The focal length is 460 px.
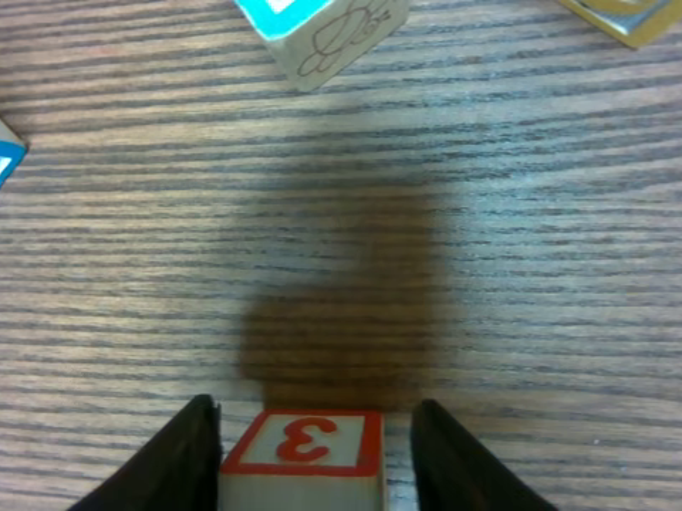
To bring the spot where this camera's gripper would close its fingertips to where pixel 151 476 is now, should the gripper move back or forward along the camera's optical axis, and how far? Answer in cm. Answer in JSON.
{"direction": "back", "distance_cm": 3.3}

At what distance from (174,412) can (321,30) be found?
9.7 centimetres

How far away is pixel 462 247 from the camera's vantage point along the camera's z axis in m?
0.107

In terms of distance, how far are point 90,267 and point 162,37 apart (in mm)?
61

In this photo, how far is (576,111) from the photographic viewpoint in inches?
4.06

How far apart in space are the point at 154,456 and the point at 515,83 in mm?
103

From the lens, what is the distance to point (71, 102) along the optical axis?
11.5 centimetres

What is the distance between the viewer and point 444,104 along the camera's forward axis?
0.106 meters

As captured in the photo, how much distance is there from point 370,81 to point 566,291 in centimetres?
6.6

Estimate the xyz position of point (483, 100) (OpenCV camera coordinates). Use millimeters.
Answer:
(32, -35, 105)

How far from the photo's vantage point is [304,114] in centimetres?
10.9

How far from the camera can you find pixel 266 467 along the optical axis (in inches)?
3.03

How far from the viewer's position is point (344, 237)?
11.0 cm

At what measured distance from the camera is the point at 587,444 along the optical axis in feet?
0.352

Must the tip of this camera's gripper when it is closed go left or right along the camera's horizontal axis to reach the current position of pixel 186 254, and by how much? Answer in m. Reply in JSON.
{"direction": "left", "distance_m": 0.035}

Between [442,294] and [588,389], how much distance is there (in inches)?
1.55

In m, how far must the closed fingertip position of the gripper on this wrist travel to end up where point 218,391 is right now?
0.035

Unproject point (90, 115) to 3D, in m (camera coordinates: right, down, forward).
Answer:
(-0.064, -0.036, 0.115)

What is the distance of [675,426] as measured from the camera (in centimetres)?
10.5

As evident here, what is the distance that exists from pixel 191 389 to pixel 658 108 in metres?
0.127

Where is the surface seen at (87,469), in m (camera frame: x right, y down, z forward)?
(-0.068, 0.057, 0.121)

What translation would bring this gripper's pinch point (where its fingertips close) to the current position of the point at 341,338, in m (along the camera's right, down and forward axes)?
(0.003, -0.014, 0.017)
